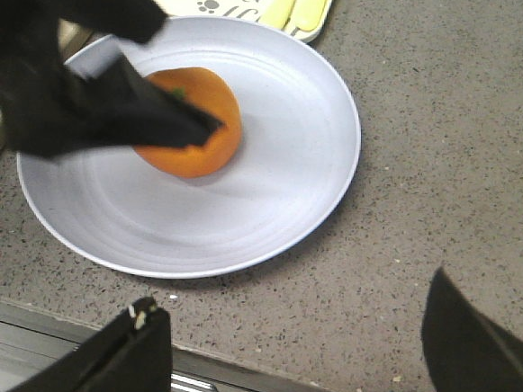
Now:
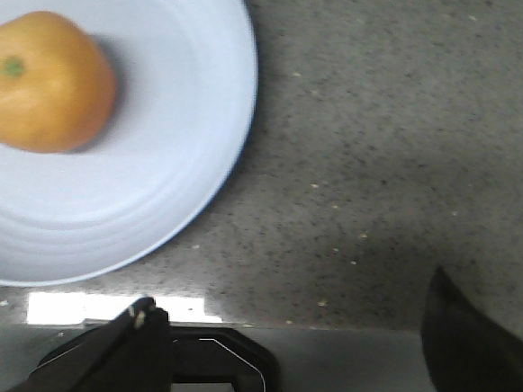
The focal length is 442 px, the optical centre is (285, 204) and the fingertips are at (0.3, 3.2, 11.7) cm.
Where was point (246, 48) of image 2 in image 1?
[352, 132]
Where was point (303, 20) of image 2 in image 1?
[396, 132]
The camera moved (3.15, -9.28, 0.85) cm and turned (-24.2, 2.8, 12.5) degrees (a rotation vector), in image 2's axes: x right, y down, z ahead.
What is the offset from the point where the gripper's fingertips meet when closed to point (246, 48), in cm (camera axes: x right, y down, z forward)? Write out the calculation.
Same point in image 1: (352, 132)
Lens distortion: small
Corrected for the turn = (352, 132) rotated by (24.2, -2.8, -12.5) degrees = (297, -99)
Parallax in y = -99 - 48 = -147 px
Pixels from centre = -99 - 204 = -303 px
Depth = (focal length * move down - pixels from centre * move ahead) / parallax = (442 * (-9.28) - (-303) * 0.85) / (-147) = (-4101.76 - (-257.55)) / (-147) = -3844.21 / (-147) = 26.2 cm
Right of the camera = (x - centre x) * depth / focal length = (246 - 285) * 26.2 / 442 = -2.3 cm
Down from the camera = (y - centre y) * depth / focal length = (48 - 204) * 26.2 / 442 = -9.2 cm
From the fingertips = (right, down, depth) - fingertips = (-2.3, -9.2, 26.2) - (0.3, 3.2, 11.7) = (-2.6, -12.4, 14.5) cm
Between the fingers? no
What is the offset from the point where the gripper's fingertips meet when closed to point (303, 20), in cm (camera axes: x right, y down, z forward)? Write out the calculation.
Same point in image 1: (396, 132)
Lens distortion: small
Corrected for the turn = (396, 132) rotated by (24.2, -2.8, -12.5) degrees = (348, -111)
Parallax in y = -111 - 20 = -131 px
Pixels from centre = -111 - 204 = -315 px
Depth = (focal length * move down - pixels from centre * move ahead) / parallax = (442 * (-9.28) - (-315) * 0.85) / (-131) = (-4101.76 - (-267.75)) / (-131) = -3834.01 / (-131) = 29.3 cm
Right of the camera = (x - centre x) * depth / focal length = (303 - 285) * 29.3 / 442 = 1.2 cm
Down from the camera = (y - centre y) * depth / focal length = (20 - 204) * 29.3 / 442 = -12.2 cm
From the fingertips = (right, down, depth) - fingertips = (1.2, -12.2, 29.3) - (0.3, 3.2, 11.7) = (0.9, -15.4, 17.6) cm
Between the fingers? no
